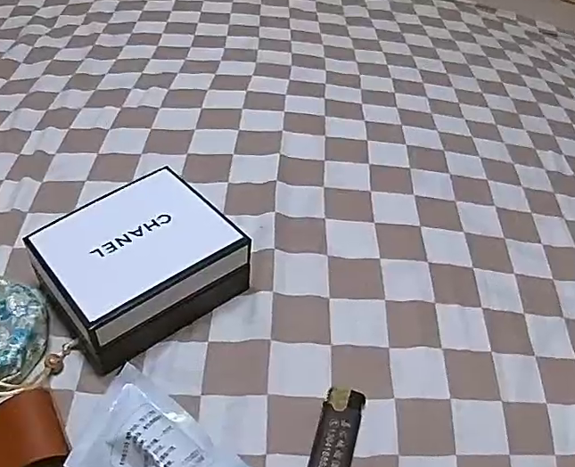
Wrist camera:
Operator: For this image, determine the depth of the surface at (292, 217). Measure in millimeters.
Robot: Looks like 425 millimeters.
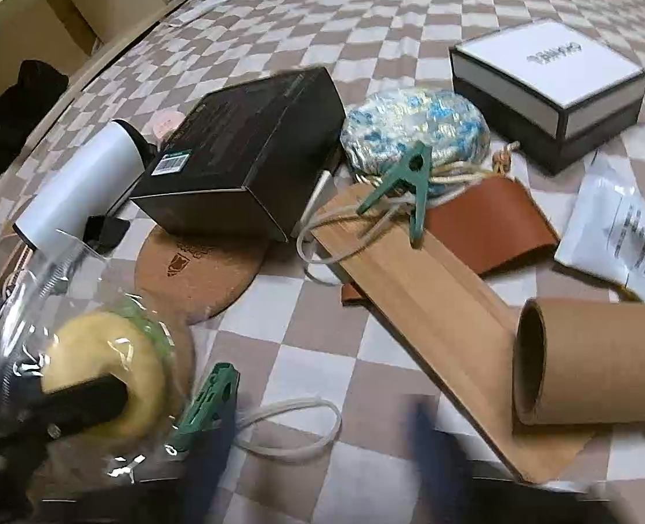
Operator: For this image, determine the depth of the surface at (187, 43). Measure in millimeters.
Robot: Looks like 444 millimeters.
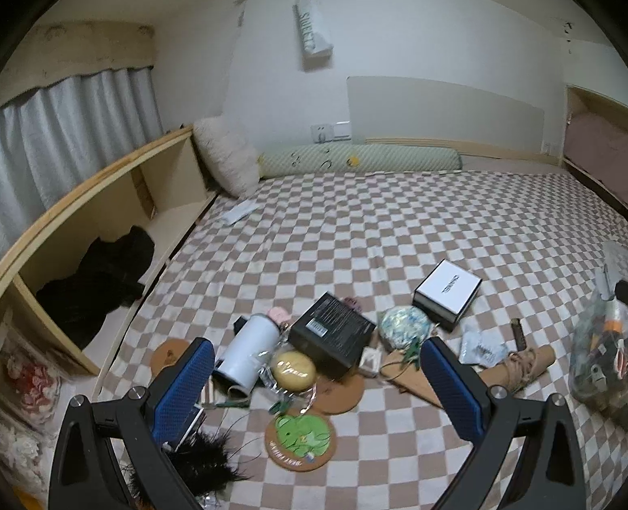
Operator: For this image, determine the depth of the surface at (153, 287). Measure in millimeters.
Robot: Looks like 514 millimeters.
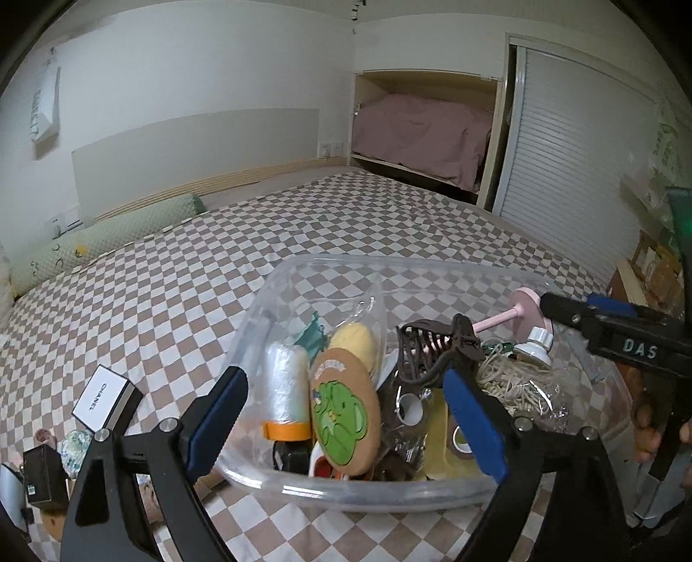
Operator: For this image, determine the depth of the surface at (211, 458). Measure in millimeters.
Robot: Looks like 74 millimeters.
